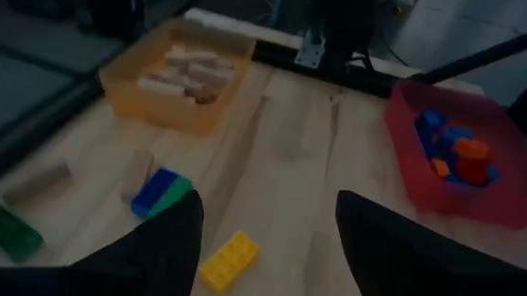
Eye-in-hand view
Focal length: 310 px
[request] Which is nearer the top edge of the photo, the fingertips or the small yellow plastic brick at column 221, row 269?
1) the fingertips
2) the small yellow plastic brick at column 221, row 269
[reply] 1
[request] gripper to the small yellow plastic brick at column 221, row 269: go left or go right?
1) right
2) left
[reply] 2
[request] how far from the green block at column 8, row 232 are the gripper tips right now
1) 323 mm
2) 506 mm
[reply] 1
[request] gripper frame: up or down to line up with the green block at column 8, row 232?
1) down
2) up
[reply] 1
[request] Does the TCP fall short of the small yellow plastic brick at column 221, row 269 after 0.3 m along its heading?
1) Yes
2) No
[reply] 2
